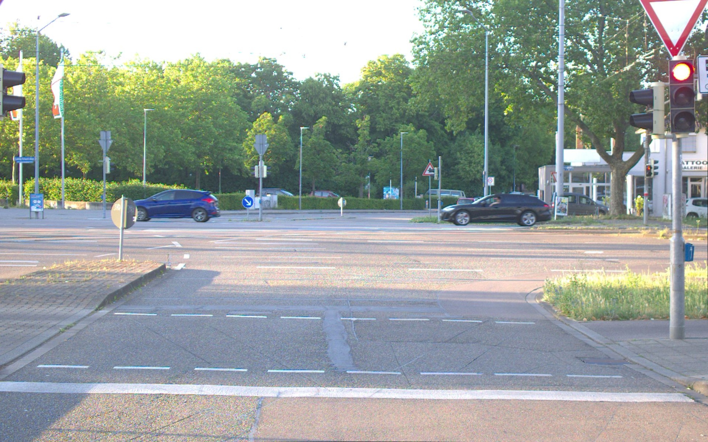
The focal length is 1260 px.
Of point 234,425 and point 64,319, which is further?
point 64,319

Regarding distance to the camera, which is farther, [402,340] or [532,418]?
[402,340]

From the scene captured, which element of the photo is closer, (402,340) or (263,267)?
(402,340)

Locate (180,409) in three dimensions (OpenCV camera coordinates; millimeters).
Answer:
(-1254, 1408, 9285)

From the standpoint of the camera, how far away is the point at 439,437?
845 cm

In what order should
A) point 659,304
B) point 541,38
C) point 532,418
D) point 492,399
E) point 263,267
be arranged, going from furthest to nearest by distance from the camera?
point 541,38
point 263,267
point 659,304
point 492,399
point 532,418

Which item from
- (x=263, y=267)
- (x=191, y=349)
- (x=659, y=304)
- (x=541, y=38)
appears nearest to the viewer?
(x=191, y=349)

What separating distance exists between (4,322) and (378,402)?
6450 mm

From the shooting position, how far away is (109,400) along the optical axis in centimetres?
956

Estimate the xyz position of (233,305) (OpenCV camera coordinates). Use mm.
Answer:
(-1619, 1214, 17276)

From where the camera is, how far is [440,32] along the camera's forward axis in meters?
67.9

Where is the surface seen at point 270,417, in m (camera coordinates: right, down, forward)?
(-0.59, 1.44, 9.14)

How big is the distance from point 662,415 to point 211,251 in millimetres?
20780

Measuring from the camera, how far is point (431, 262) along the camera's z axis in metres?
27.2

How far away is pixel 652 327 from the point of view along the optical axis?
15.7m

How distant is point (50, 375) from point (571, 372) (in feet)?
15.7

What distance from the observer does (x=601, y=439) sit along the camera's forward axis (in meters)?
8.52

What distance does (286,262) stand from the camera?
86.6 ft

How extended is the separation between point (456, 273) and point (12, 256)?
30.8 ft

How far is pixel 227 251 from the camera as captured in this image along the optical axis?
29556 millimetres

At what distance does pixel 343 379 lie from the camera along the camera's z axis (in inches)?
439

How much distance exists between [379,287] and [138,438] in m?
13.0

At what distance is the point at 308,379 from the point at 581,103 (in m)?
65.4
